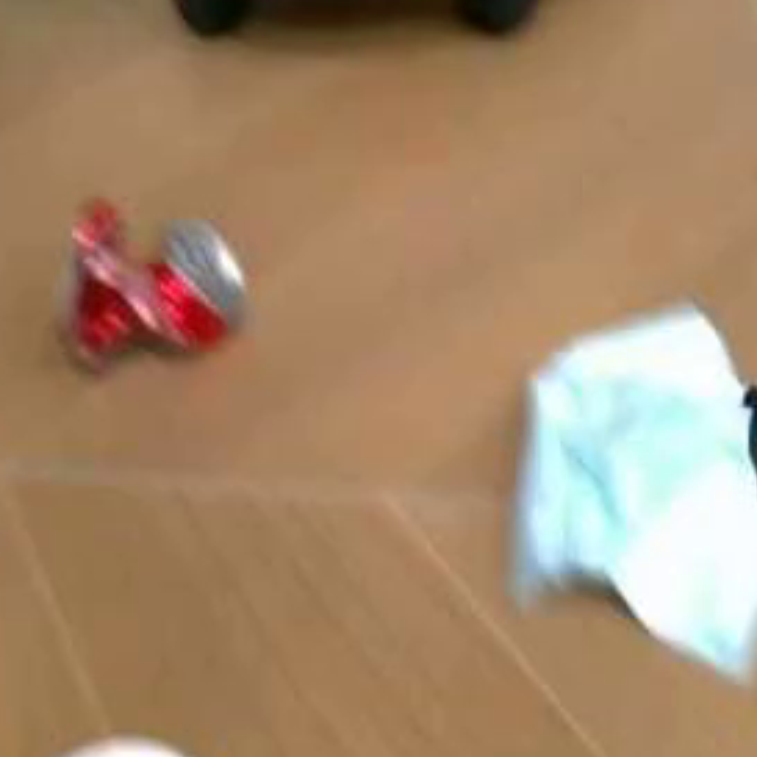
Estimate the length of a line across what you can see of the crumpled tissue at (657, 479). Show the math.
Real size ≈ 13.3 cm
Edges: (639, 621), (679, 310)
Apparent size = √((679 - 639)² + (621 - 310)²) = 314 px
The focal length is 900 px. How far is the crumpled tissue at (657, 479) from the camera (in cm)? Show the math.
Depth = focal length × real size / apparent size = 900 × 13.3 / 314 = 38.1 cm
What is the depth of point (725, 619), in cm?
33.9
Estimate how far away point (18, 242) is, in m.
0.598
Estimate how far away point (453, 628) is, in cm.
36.1
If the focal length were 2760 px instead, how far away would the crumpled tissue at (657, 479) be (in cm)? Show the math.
Depth = focal length × real size / apparent size = 2760 × 13.3 / 314 = 116.9 cm
